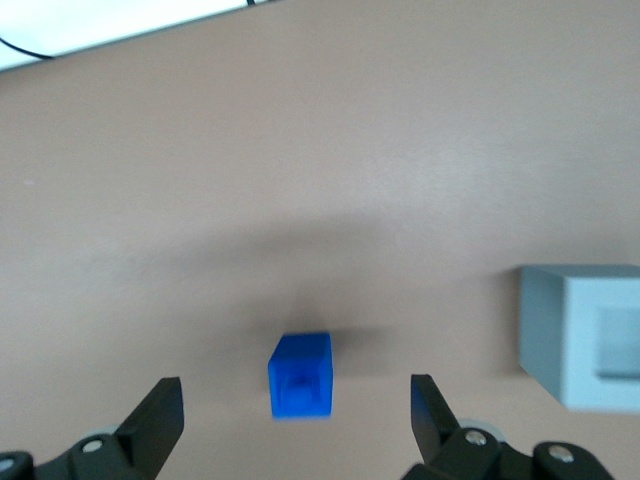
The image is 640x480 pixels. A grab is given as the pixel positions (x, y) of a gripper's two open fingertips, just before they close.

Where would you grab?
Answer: [[265, 377], [344, 373]]

